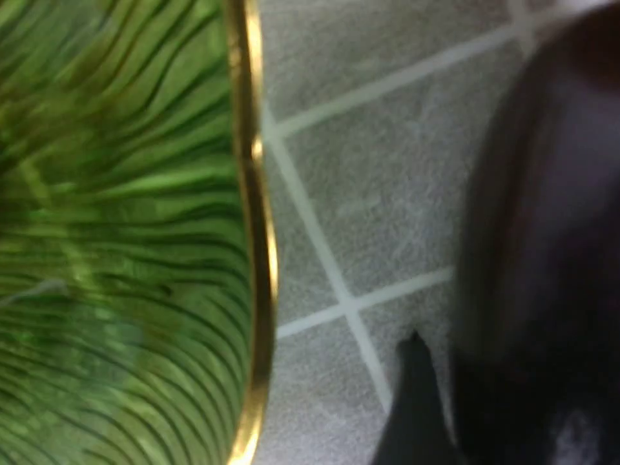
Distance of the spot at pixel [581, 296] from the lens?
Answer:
0.102 metres.
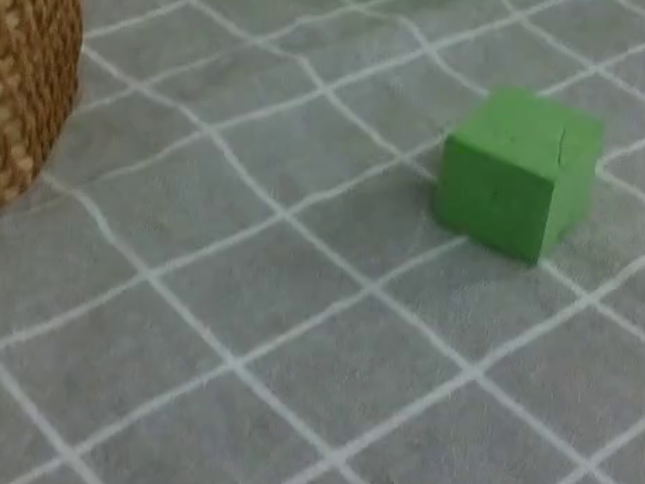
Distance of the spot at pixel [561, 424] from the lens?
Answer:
0.335 metres.
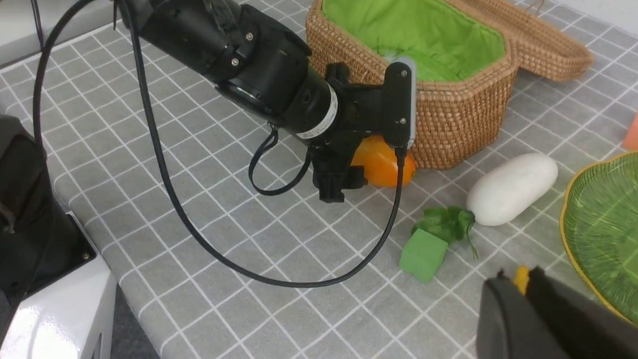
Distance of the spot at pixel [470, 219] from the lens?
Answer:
0.553 metres.
